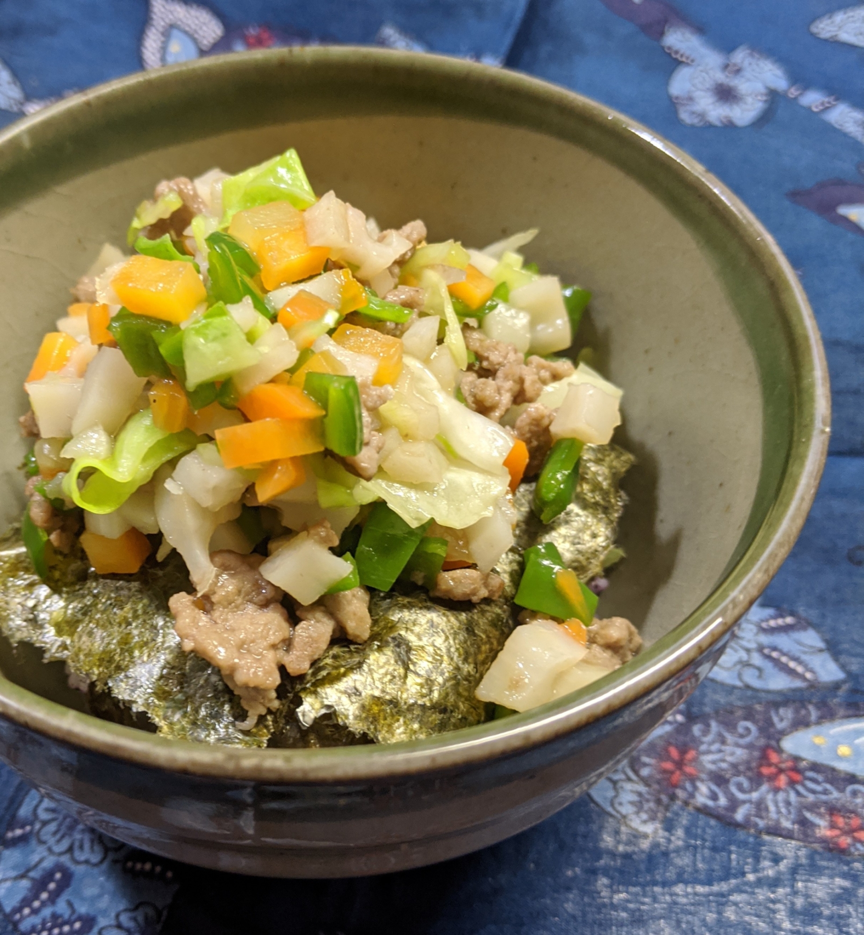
Give an estimate of the distance between the shredded cabbage seen at [125, 463] and the chopped green pepper seen at [557, 479]. Answer in a sentence.
Answer: The vector from the shredded cabbage seen at [125, 463] to the chopped green pepper seen at [557, 479] has a length of 7.9 cm.
Compute the depth of the shredded cabbage seen at [125, 463] in camera coordinates. Answer in a sentence.
Answer: The camera's distance to the shredded cabbage seen at [125, 463] comes out to 19.2 cm.
Quick one: the ground meat seen at [237, 628] or the chopped green pepper seen at [557, 479], which is farther out from the camera? Answer in a sentence.
Answer: Comparing how far the chopped green pepper seen at [557, 479] and the ground meat seen at [237, 628] are from the camera, the farther is the chopped green pepper.
Measure how far the orange carrot cube seen at [268, 440] and the diced white radish seen at [529, 665] are from each other. Answer in a sentence.
Answer: Measured in 3D, the distance from the orange carrot cube seen at [268, 440] to the diced white radish seen at [529, 665] is 5.6 cm.
